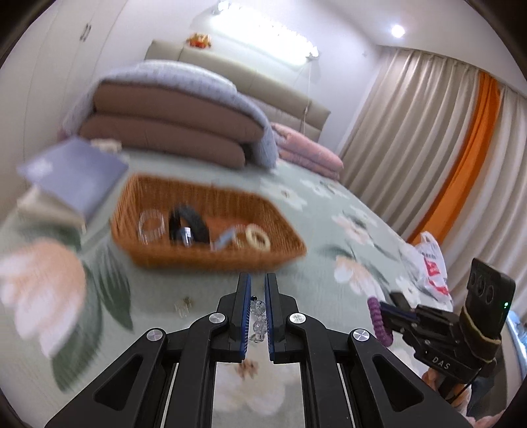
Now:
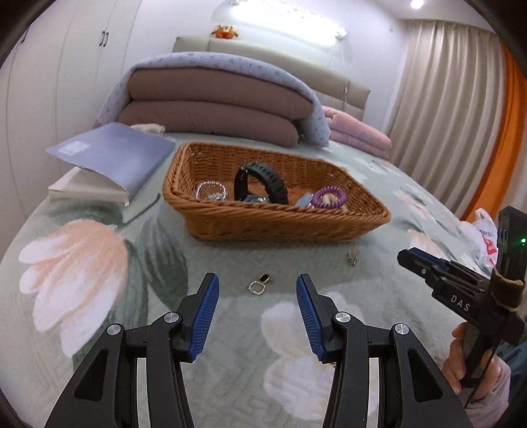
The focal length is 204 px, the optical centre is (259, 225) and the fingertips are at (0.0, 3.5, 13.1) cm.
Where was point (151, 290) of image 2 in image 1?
[103, 306]
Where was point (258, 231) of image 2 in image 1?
[185, 264]
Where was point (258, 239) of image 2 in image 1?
[186, 268]
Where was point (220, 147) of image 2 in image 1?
[164, 181]
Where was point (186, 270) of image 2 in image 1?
[129, 293]
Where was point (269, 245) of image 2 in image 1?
[195, 273]
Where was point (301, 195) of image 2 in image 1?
[229, 226]
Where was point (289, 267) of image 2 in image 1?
[209, 293]
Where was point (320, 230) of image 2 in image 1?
[237, 264]
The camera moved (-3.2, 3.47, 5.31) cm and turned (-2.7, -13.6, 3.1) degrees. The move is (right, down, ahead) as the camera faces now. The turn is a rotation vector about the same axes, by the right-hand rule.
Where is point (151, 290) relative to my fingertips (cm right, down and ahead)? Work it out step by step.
In image 1: (103, 306)
Lens distortion: too large to triangulate
Depth ≈ 15.3 cm
Right of the camera ≈ -9.5 cm
Down from the camera ≈ 5.7 cm
From the fingertips = (right, down, depth) - fingertips = (-9.5, 5.7, 15.3) - (0.0, 3.5, 13.1) = (-9.5, 2.2, 2.2) cm
Between the fingers? no
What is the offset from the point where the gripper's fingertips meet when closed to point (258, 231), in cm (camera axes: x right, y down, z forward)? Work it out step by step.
In image 1: (185, 264)
Lens distortion: too large to triangulate
Depth ≈ 21.1 cm
Right of the camera = (x - centre x) * depth / focal length = (258 - 259) * 21.1 / 204 = -0.1 cm
Down from the camera = (y - centre y) * depth / focal length = (231 - 225) * 21.1 / 204 = 0.6 cm
From the fingertips = (right, down, depth) - fingertips = (-0.1, 0.6, 21.1) - (0.0, 3.5, 13.1) = (-0.1, -2.9, 8.0) cm
Between the fingers? no
